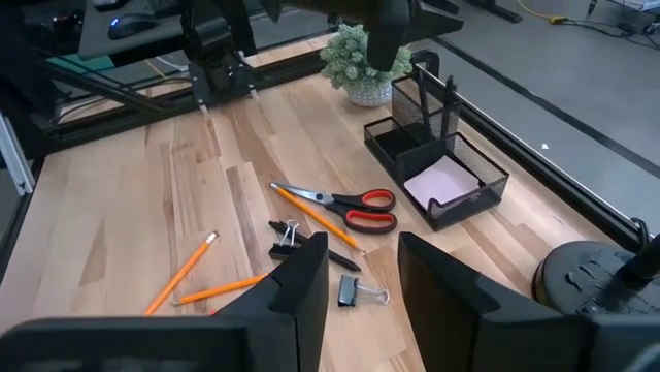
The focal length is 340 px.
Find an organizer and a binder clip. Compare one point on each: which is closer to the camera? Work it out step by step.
Organizer: pixel (416, 137), depth ≈ 49.8 cm
Binder clip: pixel (352, 289), depth ≈ 37.1 cm
Compare the depths: 37.1 < 49.8
Closer: binder clip
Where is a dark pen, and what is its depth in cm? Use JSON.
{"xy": [337, 258], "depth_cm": 40.2}
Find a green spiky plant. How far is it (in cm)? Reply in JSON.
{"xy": [349, 72], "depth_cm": 54.3}
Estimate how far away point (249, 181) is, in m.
0.52
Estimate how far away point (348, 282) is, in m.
0.38
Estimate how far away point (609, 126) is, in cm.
177.3
